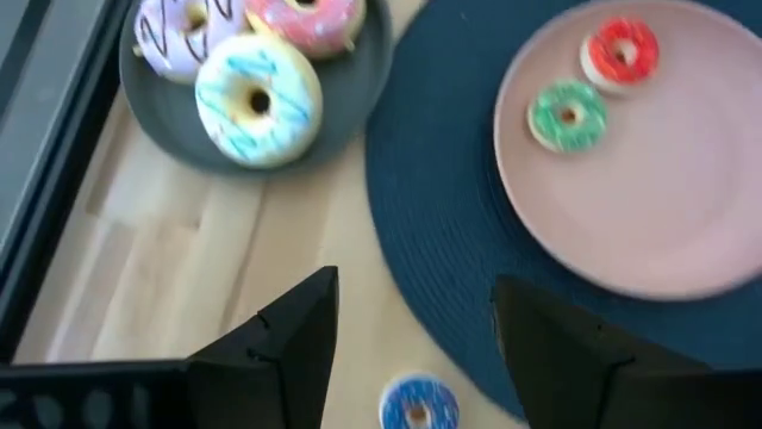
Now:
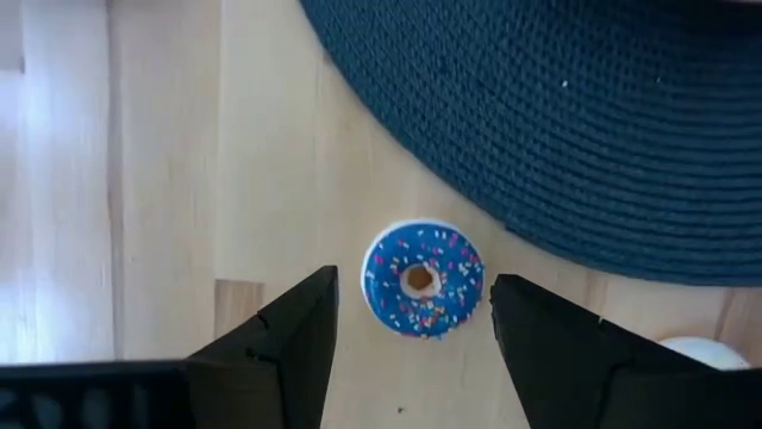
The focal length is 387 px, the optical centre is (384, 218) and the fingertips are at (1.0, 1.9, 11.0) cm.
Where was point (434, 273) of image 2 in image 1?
[428, 413]
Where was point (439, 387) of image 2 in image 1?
out of view
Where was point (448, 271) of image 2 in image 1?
[437, 414]
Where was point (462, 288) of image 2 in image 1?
[444, 427]
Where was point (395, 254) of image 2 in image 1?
[406, 395]
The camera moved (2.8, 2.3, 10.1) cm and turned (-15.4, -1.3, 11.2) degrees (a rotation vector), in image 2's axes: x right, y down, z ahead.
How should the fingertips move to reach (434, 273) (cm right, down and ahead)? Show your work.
Same point in image 1: (428, 413)
Lens distortion: small
With the camera's turn undone = (428, 413) rotated by (15.4, 1.3, -11.2) degrees = (457, 285)
Shift in x = 457 − 434 = 23 px
Pixels from centre = 457 − 384 = 73 px
Depth = (focal length × move right − pixels from centre × move ahead) ÷ shift = (387 × 2.8 − 73 × 10.1) ÷ 23 = (1083.6 − 737.3) ÷ 23 = 346.3 ÷ 23 = 15.1 cm
Right of the camera = (x − centre x) × depth ÷ focal length = (434 − 384) × 15.1 ÷ 387 = 2.0 cm
Down from the camera = (y − centre y) × depth ÷ focal length = (273 − 218) × 15.1 ÷ 387 = 2.1 cm
From the fingertips = (right, down, depth) − fingertips = (2.0, 2.1, 15.1) − (1.0, 1.9, 11.0) = (1.0, 0.2, 4.1) cm
Would the fingertips close on that exact spot? no
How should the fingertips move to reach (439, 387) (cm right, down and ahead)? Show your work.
Same point in image 1: out of view, so can't triangulate
Estimated depth ≈ 17.1 cm
Right of the camera = (x − centre x) × depth ÷ focal length = (439 − 384) × 17.1 ÷ 387 = 2.4 cm
Down from the camera = (y − centre y) × depth ÷ focal length = (387 − 218) × 17.1 ÷ 387 = 7.5 cm
From the fingertips = (right, down, depth) − fingertips = (2.4, 7.5, 17.1) − (1.0, 1.9, 11.0) = (1.4, 5.6, 6.1) cm
Would the fingertips close on that exact spot? no
